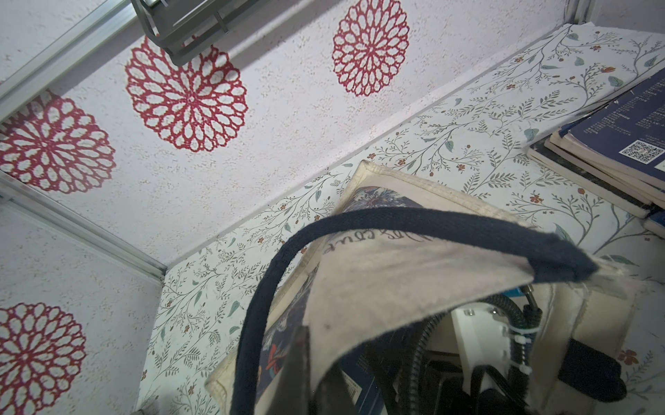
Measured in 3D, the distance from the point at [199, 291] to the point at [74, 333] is 22.1 cm.
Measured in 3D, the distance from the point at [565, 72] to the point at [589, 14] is 23.6 cm.
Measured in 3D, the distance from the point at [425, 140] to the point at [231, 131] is 41.6 cm.
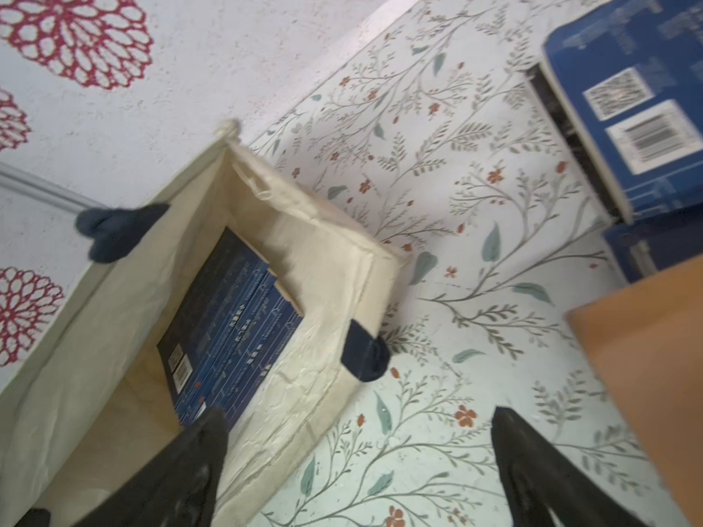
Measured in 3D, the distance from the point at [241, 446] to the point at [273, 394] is 4.9 cm.
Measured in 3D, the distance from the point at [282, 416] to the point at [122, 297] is 16.0 cm.
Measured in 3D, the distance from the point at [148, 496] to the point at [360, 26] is 55.4 cm.
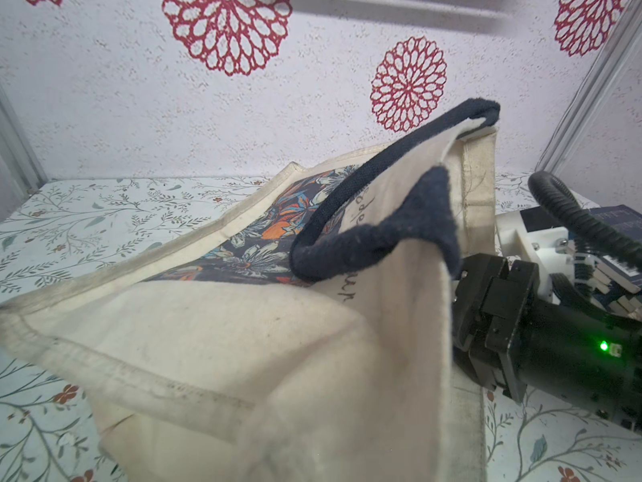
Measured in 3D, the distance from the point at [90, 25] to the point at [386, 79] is 50.1 cm.
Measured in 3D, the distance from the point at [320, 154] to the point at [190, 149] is 26.8 cm.
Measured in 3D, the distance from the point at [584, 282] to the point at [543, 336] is 8.1 cm.
